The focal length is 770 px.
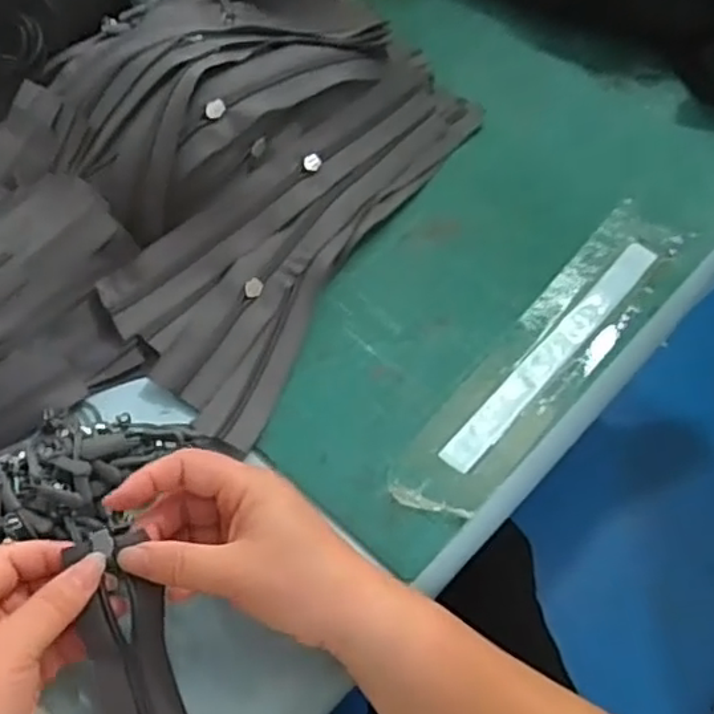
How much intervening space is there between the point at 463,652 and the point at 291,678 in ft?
0.300

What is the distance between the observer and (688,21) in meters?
0.622

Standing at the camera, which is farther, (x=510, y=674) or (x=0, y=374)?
(x=0, y=374)

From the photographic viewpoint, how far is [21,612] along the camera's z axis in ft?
1.038

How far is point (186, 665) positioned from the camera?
37.2 centimetres

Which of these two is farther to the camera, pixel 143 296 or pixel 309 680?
pixel 143 296

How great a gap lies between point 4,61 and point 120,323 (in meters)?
0.224

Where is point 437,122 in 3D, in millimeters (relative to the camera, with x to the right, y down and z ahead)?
(57, -171, 588)

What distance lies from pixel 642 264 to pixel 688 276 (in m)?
0.032

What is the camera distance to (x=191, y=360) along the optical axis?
46.6 centimetres

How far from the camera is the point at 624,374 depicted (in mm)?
522

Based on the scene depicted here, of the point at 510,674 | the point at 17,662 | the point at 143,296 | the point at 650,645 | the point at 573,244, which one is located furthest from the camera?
the point at 650,645

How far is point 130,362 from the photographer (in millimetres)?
462

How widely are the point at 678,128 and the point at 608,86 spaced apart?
0.060 m

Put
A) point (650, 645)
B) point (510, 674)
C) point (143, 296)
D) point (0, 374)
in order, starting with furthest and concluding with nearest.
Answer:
1. point (650, 645)
2. point (143, 296)
3. point (0, 374)
4. point (510, 674)

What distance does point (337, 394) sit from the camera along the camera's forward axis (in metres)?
0.470

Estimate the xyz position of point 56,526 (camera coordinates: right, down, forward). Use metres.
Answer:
(-0.160, 0.090, 0.392)

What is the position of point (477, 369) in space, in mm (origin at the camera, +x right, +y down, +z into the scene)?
(72, 9, 484)

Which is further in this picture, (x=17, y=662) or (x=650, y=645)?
(x=650, y=645)

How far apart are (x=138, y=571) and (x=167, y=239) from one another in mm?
219

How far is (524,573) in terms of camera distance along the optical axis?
700mm

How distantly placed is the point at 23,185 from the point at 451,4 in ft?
1.269

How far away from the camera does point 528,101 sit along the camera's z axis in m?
0.608
